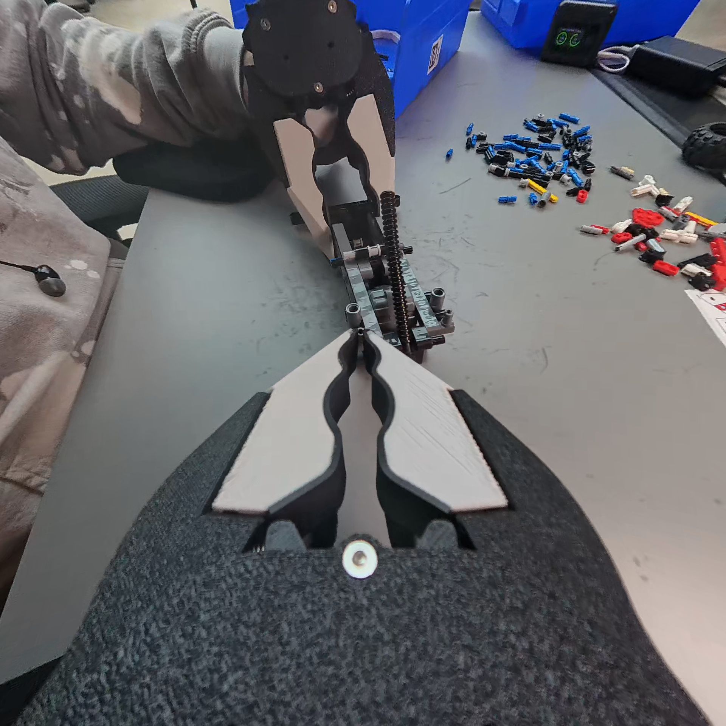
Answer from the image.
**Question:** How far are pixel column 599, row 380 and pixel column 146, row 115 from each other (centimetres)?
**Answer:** Estimated: 44.5cm.

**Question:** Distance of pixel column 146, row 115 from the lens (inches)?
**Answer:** Somewhere near 11.3in.

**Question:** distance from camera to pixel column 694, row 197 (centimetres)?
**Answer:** 29.7cm from the camera.

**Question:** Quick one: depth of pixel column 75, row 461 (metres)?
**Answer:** The depth is 0.184m.

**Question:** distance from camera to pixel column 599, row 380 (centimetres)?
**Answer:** Its depth is about 20.5cm.

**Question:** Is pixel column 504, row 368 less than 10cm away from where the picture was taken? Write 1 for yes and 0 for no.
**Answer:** 0

